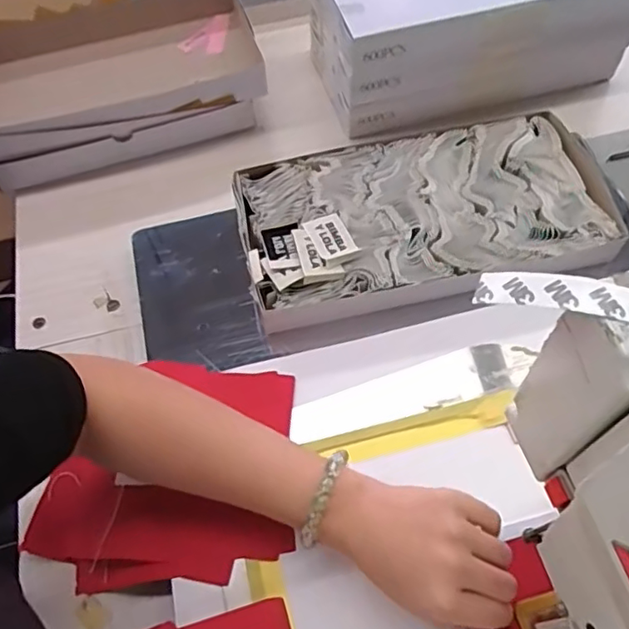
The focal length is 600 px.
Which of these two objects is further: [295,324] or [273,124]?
[273,124]

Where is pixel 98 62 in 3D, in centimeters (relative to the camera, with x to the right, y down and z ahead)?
(-24.4, -28.4, 67.0)

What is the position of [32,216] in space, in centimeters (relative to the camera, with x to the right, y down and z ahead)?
(-28.7, -10.0, 60.1)

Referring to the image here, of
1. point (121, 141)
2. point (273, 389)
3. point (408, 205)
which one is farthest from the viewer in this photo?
point (121, 141)

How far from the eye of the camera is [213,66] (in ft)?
2.21

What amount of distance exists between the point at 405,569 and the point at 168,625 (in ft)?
0.55

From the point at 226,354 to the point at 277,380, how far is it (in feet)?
0.16

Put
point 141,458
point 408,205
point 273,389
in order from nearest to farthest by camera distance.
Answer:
point 141,458, point 273,389, point 408,205

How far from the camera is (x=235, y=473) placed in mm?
390

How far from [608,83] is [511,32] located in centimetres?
17.0

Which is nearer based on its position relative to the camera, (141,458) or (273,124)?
(141,458)

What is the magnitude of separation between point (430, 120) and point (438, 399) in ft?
1.12

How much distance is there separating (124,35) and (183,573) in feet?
1.90

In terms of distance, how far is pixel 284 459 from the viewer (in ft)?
1.28

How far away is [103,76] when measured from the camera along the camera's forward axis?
0.68 m

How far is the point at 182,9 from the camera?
2.238 ft

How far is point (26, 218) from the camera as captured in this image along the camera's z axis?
601 mm

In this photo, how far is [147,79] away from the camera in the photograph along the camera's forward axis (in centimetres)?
69.1

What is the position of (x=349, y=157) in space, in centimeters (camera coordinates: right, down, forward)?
(3.3, -14.6, 55.7)

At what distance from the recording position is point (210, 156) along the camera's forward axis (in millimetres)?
633

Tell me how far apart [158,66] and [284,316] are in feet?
1.25

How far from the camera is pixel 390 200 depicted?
1.744 ft

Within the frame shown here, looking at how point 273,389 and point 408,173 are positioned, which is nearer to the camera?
point 273,389
